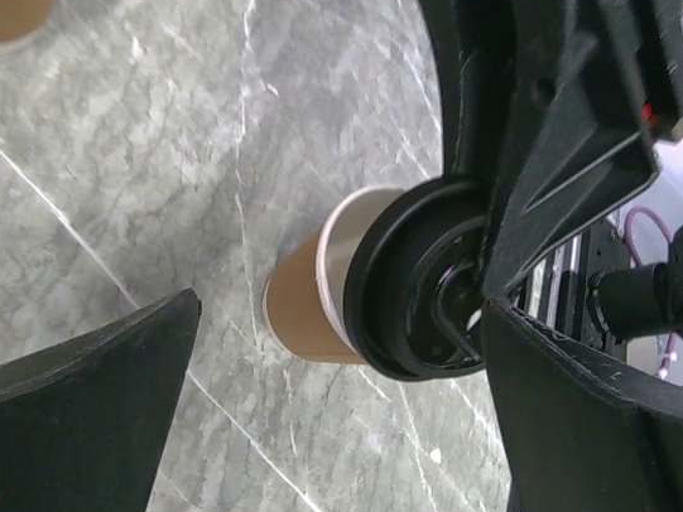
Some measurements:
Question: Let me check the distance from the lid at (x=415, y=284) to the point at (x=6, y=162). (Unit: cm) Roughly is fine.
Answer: Roughly 20 cm.

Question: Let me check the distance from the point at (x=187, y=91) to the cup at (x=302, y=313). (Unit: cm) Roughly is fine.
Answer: Roughly 16 cm.

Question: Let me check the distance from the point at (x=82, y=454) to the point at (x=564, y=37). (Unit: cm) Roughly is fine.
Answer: Roughly 15 cm.

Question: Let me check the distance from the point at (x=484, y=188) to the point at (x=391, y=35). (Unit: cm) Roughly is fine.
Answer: Roughly 27 cm.

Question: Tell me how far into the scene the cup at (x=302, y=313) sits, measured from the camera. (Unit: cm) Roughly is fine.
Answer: Roughly 23 cm.

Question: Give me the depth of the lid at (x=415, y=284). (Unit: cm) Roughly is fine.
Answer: Roughly 17 cm.

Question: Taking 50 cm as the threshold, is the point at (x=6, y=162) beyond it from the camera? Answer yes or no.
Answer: No.

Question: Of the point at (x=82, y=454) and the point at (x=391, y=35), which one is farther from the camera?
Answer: The point at (x=391, y=35).

